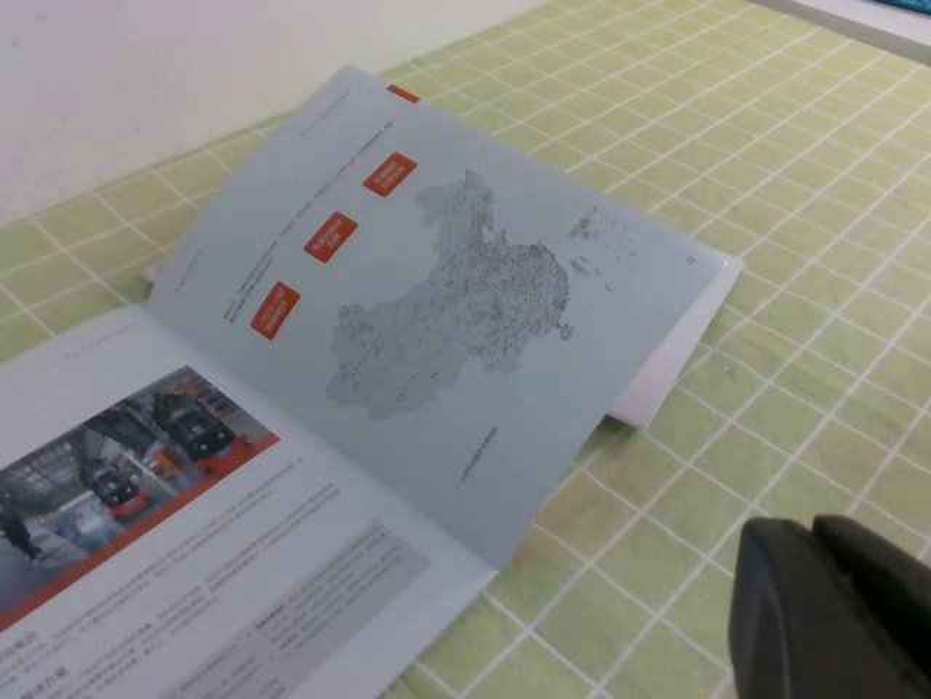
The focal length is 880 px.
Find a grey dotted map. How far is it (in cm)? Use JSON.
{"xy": [492, 294], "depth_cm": 48.3}
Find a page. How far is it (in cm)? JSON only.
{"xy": [195, 549], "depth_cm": 42.5}
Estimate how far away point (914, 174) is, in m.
0.763
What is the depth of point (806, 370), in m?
0.554
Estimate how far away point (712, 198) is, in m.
0.709
